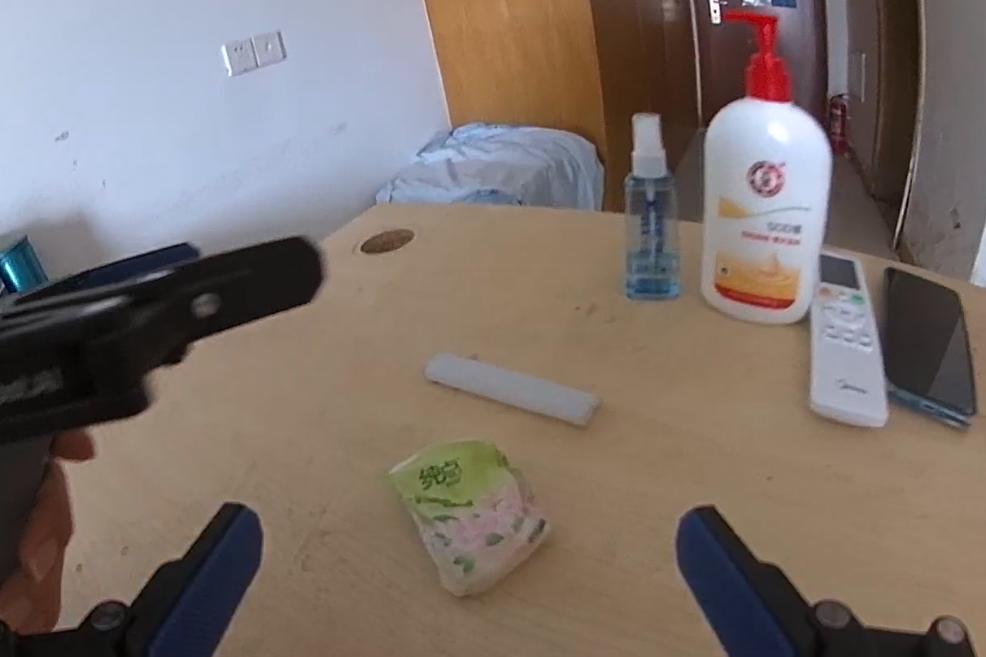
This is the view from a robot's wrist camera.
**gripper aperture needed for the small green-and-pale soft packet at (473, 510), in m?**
about 0.052 m

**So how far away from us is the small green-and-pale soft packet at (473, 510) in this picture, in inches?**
about 8.2 in

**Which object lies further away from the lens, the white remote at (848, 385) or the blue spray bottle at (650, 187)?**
the blue spray bottle

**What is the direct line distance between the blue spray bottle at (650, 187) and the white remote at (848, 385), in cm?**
about 17.3 cm

